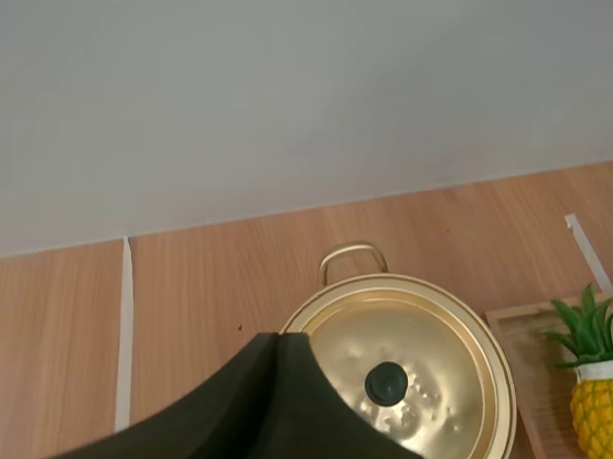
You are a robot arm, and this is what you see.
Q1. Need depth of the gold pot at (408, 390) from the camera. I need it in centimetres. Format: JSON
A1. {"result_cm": 28.6}

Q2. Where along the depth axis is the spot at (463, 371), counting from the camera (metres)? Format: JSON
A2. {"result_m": 0.293}

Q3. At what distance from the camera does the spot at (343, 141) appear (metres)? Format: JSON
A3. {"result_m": 0.378}

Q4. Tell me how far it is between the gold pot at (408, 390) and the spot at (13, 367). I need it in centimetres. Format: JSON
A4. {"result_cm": 35.5}

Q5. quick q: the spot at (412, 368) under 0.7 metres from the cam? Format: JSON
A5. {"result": true}

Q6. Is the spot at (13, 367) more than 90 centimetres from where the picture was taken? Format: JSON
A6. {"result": false}

